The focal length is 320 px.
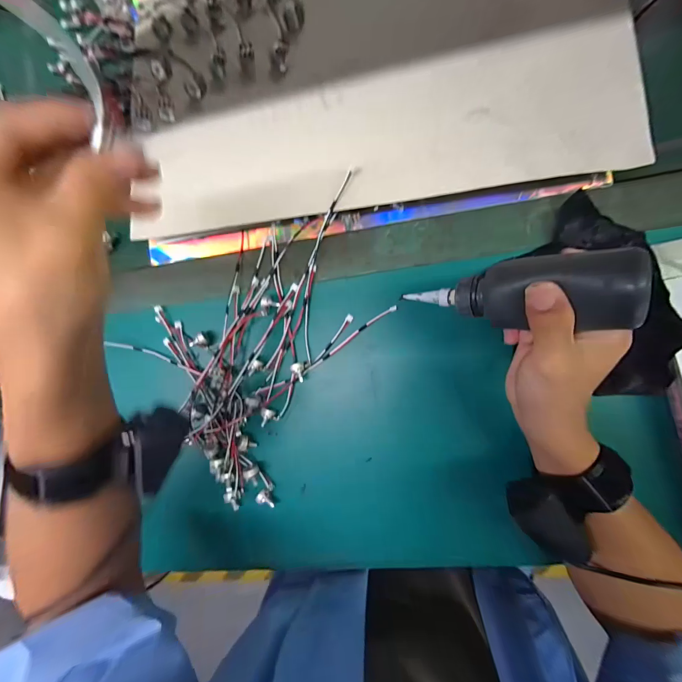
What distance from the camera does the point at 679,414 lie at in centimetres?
28.1

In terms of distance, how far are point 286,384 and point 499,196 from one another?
0.948 ft

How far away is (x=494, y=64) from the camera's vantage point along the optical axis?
29.5 cm

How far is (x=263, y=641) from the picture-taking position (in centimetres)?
25.0

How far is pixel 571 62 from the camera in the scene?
28.3 centimetres

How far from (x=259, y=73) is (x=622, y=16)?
33.4 cm

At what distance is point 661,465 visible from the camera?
29.6cm

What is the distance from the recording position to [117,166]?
0.156m

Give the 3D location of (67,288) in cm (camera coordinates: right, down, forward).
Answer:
(-12.9, -2.4, 15.1)

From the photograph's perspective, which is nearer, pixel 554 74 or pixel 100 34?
pixel 554 74

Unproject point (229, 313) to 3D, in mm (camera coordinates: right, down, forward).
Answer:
(-122, -31, 353)

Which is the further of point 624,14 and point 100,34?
point 100,34

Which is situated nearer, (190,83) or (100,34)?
(190,83)

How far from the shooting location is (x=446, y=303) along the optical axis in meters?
0.252

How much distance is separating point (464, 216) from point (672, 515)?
341 millimetres

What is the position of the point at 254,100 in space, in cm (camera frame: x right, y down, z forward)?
(-9.0, -24.9, 33.2)

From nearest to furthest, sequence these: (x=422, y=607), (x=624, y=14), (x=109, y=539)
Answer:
1. (x=109, y=539)
2. (x=624, y=14)
3. (x=422, y=607)

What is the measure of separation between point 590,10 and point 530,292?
0.985 feet

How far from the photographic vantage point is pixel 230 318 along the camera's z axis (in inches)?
13.91

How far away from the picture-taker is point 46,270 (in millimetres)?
141

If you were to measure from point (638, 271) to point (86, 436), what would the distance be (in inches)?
12.88

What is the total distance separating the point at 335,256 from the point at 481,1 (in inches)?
10.99

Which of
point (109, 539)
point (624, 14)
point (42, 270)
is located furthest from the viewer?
point (624, 14)
